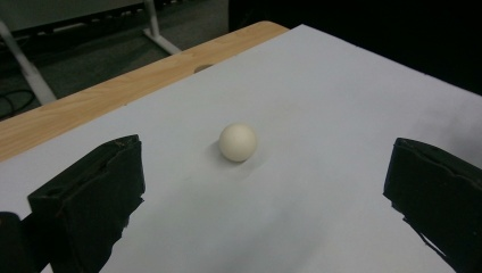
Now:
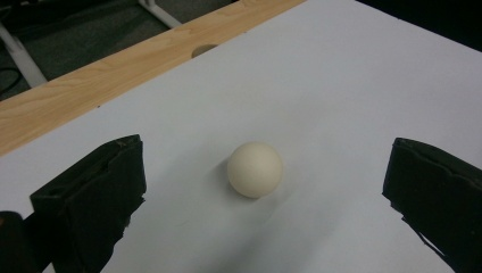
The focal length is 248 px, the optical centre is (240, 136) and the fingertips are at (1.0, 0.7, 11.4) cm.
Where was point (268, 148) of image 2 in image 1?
[247, 127]
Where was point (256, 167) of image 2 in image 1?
[237, 137]
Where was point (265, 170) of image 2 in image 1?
[244, 140]
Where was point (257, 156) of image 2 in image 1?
[238, 131]
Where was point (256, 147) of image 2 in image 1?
[237, 126]
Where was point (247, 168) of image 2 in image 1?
[230, 139]
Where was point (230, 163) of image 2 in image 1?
[220, 140]
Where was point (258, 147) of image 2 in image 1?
[239, 126]
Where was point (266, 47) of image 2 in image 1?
[252, 66]
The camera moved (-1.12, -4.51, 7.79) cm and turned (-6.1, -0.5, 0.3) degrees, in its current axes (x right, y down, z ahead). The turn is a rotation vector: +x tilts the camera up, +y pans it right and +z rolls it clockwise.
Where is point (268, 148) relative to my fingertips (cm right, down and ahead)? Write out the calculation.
Same point in image 1: (247, 127)
Lens distortion: small
With the camera's turn undone = (247, 127) rotated by (6.1, 0.5, -0.3) degrees = (249, 100)
Parallax in y = 100 - 148 = -48 px
Pixels from centre = 100 - 136 = -36 px
Depth = (focal length · move down - pixels from centre · move ahead) / parallax = (248 · (-4.51) - (-36) · 7.79) / (-48) = (-1118.48 - (-280.44)) / (-48) = -838.04 / (-48) = 17.5 cm
Right of the camera = (x - centre x) · depth / focal length = (268 - 240) · 17.5 / 248 = 2.0 cm
Down from the camera = (y - centre y) · depth / focal length = (148 - 136) · 17.5 / 248 = 0.8 cm
From the fingertips = (right, down, depth) - fingertips = (2.0, 0.8, 17.5) - (1.0, 0.7, 11.4) = (1.0, 0.1, 6.1) cm
Would the fingertips close on that exact spot? no
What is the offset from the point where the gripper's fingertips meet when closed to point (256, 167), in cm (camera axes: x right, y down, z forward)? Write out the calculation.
Same point in image 1: (237, 137)
Lens distortion: small
With the camera's turn undone = (237, 137) rotated by (6.1, 0.5, -0.3) degrees = (239, 111)
Parallax in y = 111 - 167 = -56 px
Pixels from centre = 111 - 136 = -25 px
Depth = (focal length · move down - pixels from centre · move ahead) / parallax = (248 · (-4.51) - (-25) · 7.79) / (-56) = (-1118.48 - (-194.75)) / (-56) = -923.73 / (-56) = 16.5 cm
Right of the camera = (x - centre x) · depth / focal length = (256 - 240) · 16.5 / 248 = 1.1 cm
Down from the camera = (y - centre y) · depth / focal length = (167 - 136) · 16.5 / 248 = 2.1 cm
From the fingertips = (right, down, depth) - fingertips = (1.1, 2.1, 16.5) - (1.0, 0.7, 11.4) = (0.1, 1.4, 5.1) cm
Would the fingertips close on that exact spot? no
